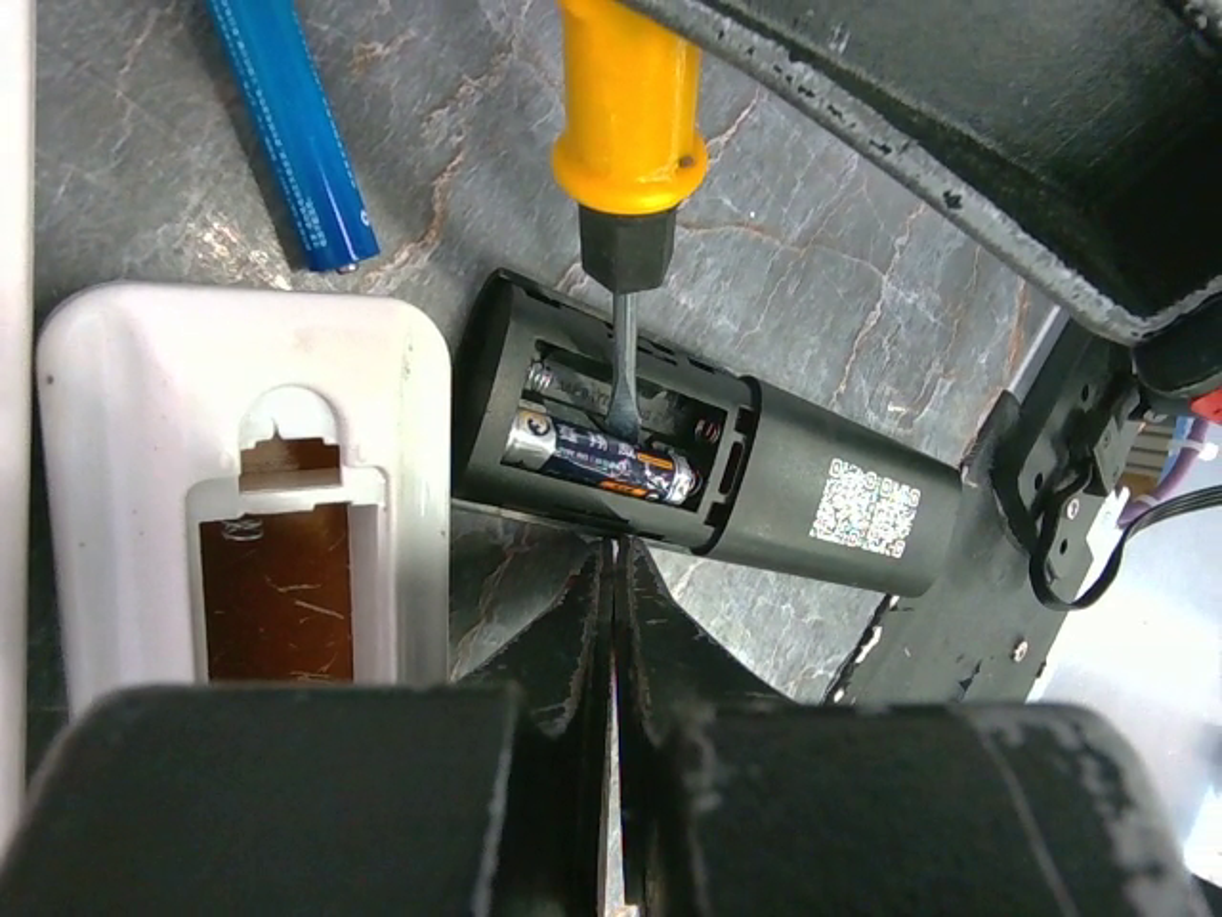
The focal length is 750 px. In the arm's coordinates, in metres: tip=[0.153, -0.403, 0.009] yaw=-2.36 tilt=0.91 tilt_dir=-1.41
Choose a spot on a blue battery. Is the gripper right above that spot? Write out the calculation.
Blue battery: at (260, 29)
Going straight down, the gripper lands at: (600, 554)
Offset right in the image ≈ -0.059 m
Offset up in the image ≈ 0.083 m
Image right, in the arm's axes = (cos(yaw), sin(yaw)) = (cos(-2.36), sin(-2.36)) = (-0.710, -0.704)
Image up, in the arm's axes = (-sin(yaw), cos(yaw)) = (0.704, -0.710)
Move = offset right × image right + offset up × image up = -0.059 × (-0.710, -0.704) + 0.083 × (0.704, -0.710) = (0.100, -0.017) m
Target = tip + move = (0.153, -0.403) + (0.100, -0.017) = (0.253, -0.420) m
Length of the move = √(0.100² + (-0.017)²) = 0.101 m
Lined up (within 0.02 m)? 0.101 ≥ 0.02, so no
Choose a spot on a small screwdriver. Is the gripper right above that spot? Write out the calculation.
Small screwdriver: at (631, 157)
Going straight down, the gripper lands at: (600, 554)
Offset right in the image ≈ -0.029 m (measured parallel to the ground, though from here the point appears right of the landing spot)
Offset up in the image ≈ 0.064 m
Image right, in the arm's axes = (cos(yaw), sin(yaw)) = (cos(-2.36), sin(-2.36)) = (-0.710, -0.704)
Image up, in the arm's axes = (-sin(yaw), cos(yaw)) = (0.704, -0.710)
Move = offset right × image right + offset up × image up = -0.029 × (-0.710, -0.704) + 0.064 × (0.704, -0.710) = (0.066, -0.025) m
Target = tip + move = (0.153, -0.403) + (0.066, -0.025) = (0.219, -0.428) m
Length of the move = √(0.066² + (-0.025)²) = 0.071 m
Lined up (within 0.02 m)? 0.071 ≥ 0.02, so no
